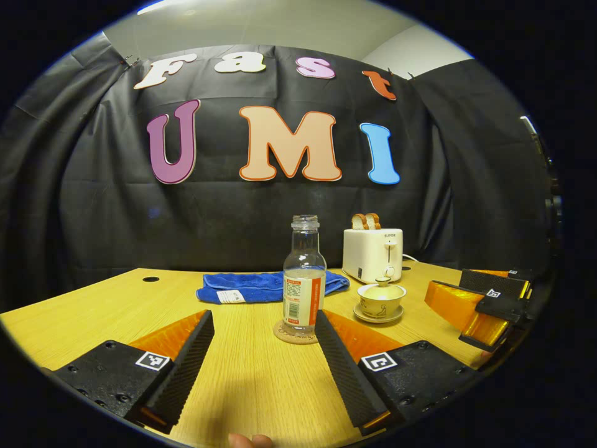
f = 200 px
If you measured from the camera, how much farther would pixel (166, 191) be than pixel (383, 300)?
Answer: 25.1 cm
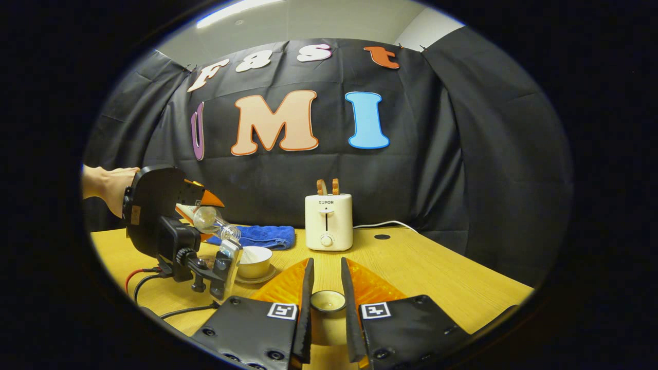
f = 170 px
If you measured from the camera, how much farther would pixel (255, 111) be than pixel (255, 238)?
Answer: 15.1 cm
